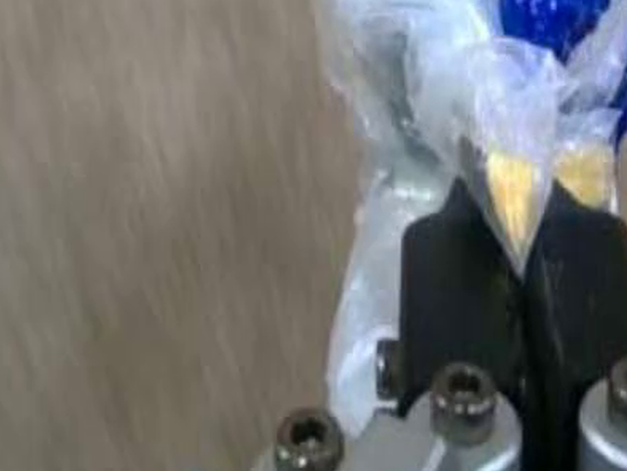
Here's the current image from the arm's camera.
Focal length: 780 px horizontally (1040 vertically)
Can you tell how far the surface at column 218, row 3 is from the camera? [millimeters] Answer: 273mm.
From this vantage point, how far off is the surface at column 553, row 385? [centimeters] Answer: 10.1cm.
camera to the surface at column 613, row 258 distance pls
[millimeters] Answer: 111mm.
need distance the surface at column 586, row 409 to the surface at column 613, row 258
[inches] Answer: 1.0in.
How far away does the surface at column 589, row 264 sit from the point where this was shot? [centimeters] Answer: 11.0cm.
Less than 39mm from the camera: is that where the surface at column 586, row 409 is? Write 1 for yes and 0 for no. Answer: 0
